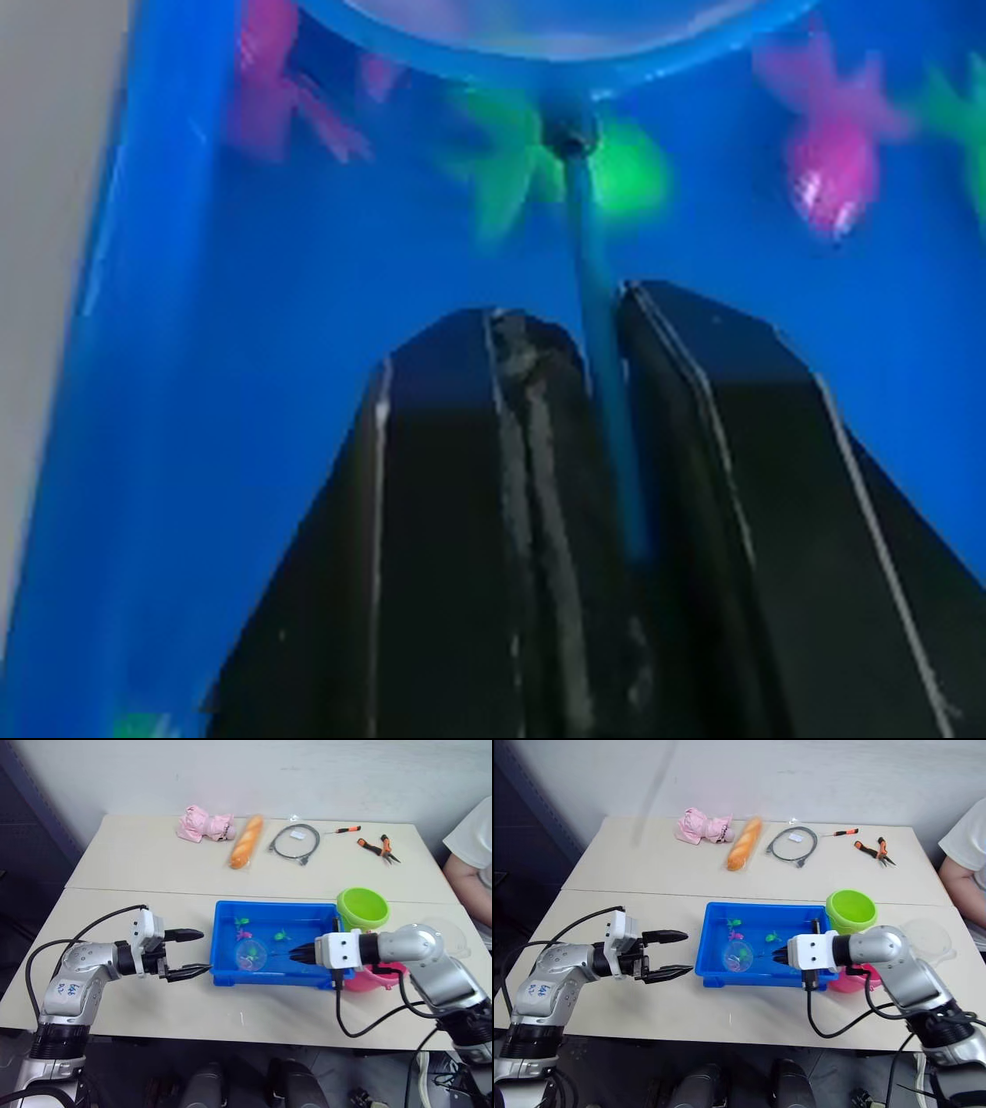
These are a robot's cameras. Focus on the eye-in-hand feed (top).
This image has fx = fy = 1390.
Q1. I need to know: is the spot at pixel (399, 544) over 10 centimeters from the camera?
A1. No

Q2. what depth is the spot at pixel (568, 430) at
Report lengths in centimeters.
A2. 7.6 centimeters

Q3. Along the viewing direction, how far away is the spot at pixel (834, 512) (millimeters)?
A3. 69 millimeters

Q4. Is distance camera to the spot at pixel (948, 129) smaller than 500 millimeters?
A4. Yes

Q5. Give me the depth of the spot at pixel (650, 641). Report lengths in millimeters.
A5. 70 millimeters

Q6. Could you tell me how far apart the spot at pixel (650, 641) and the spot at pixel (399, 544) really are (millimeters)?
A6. 14 millimeters

